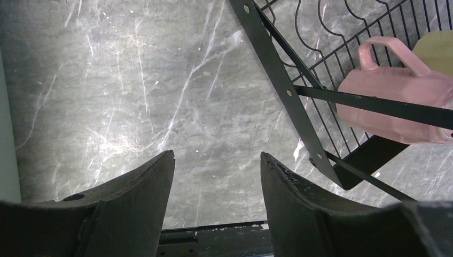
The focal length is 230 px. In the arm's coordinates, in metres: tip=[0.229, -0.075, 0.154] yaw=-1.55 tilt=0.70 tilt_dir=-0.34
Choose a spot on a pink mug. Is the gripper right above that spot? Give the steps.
Pink mug: pixel (414, 85)
Where the gripper would land: (188, 116)
Error right in the image: about 0.205 m
Error up in the image: about 0.043 m
Image right, in the arm's axes = (cos(yaw), sin(yaw)) = (cos(-1.55), sin(-1.55)) = (0.021, -1.000)
Image up, in the arm's axes = (-sin(yaw), cos(yaw)) = (1.000, 0.021)
Move = error right * image right + error up * image up = 0.205 * (0.021, -1.000) + 0.043 * (1.000, 0.021) = (0.047, -0.204) m
Goal = tip + move = (0.229, -0.075) + (0.047, -0.204) = (0.276, -0.279) m
Distance to move = sqrt(0.047^2 + (-0.204)^2) = 0.209 m
Lined up (within 0.02 m)? 0.209 >= 0.02, so no
